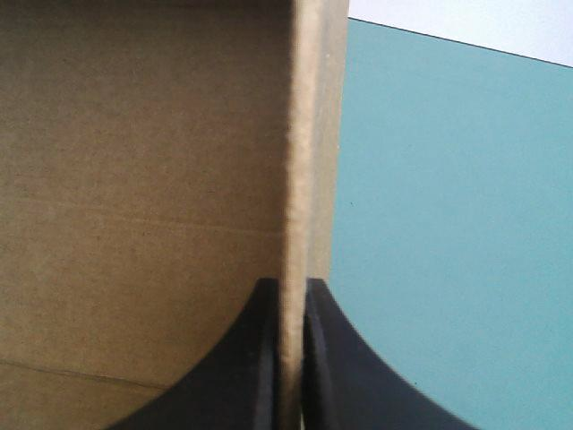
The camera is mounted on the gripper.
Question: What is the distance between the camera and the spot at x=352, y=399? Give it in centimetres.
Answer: 6.7 centimeters

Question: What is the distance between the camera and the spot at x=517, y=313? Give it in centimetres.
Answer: 39.9 centimeters

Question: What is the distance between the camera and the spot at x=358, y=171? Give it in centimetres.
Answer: 43.8 centimeters

